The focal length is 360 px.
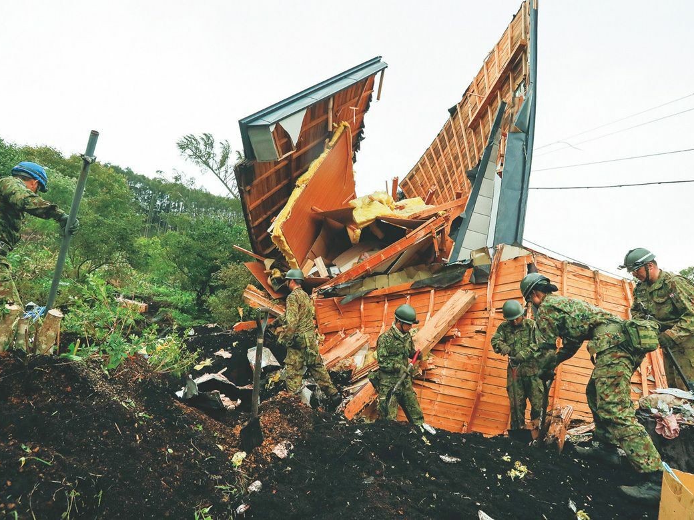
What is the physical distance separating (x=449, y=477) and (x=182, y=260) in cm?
1180

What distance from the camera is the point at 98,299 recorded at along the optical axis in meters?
3.13

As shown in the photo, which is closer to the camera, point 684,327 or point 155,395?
point 155,395

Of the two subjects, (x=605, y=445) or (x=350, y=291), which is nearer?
(x=605, y=445)

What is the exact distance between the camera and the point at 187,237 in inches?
506

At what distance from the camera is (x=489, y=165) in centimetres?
861

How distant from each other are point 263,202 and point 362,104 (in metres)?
4.22

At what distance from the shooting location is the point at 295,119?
24.3ft

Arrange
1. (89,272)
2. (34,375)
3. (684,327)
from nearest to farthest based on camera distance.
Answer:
(34,375) → (684,327) → (89,272)

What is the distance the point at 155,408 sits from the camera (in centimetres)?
283

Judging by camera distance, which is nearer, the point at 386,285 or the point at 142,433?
the point at 142,433

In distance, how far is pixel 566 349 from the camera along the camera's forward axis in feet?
12.6

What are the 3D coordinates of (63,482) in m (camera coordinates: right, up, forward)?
(-1.41, -1.11, 1.83)

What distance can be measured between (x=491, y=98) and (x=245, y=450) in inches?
386

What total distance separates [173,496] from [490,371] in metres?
4.23

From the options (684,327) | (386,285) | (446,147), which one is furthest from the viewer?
(446,147)

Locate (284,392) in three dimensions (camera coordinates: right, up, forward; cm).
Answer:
(-90, -190, 525)

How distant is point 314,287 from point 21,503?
7.29 metres

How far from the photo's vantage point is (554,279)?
532 cm

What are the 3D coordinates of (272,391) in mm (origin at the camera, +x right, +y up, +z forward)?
(-1233, -2185, 6050)

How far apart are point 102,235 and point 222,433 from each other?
10.1 m

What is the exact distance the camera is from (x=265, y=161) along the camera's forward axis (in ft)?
25.6

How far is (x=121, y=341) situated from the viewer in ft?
9.09
